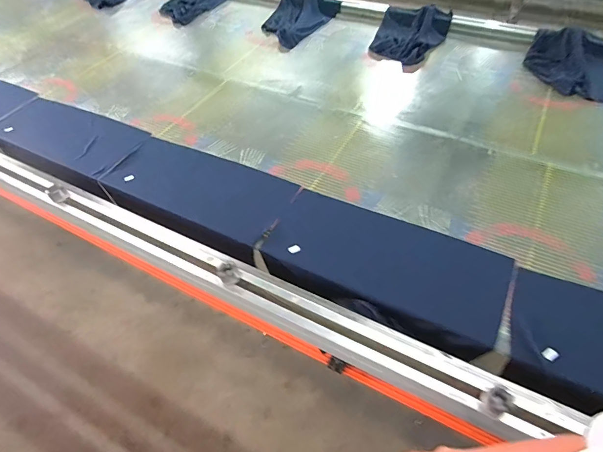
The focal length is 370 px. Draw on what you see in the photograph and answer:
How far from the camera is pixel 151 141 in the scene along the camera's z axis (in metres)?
1.070

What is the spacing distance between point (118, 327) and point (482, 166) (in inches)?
58.56

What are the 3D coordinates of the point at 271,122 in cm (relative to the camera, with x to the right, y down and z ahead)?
(-8.4, -29.9, 108.9)

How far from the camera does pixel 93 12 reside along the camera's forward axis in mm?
1662

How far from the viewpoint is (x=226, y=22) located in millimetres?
1522

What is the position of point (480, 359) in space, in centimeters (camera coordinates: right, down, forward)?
(31.5, 23.3, 64.0)

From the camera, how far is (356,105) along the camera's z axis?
1.068 meters

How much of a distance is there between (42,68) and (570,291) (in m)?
1.754

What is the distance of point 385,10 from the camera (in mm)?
1431

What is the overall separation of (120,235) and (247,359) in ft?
2.613

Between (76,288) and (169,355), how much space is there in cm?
61.3

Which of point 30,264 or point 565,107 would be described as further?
point 30,264

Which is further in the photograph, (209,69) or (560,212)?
(209,69)

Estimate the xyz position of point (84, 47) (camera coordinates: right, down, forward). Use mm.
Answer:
(-843, -699, 1509)

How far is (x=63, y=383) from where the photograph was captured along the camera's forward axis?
1446mm

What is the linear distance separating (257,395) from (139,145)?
0.914 meters

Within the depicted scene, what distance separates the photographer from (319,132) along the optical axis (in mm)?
1041

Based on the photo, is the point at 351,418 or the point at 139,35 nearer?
the point at 351,418

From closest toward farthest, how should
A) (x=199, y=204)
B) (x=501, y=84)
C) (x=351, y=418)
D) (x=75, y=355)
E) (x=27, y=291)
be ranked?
(x=199, y=204) < (x=501, y=84) < (x=351, y=418) < (x=75, y=355) < (x=27, y=291)

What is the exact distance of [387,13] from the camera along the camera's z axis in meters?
1.417

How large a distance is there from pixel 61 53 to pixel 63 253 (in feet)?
3.021

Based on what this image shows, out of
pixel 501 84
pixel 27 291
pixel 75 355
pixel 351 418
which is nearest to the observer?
pixel 501 84

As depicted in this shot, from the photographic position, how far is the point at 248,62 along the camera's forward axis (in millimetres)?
1316
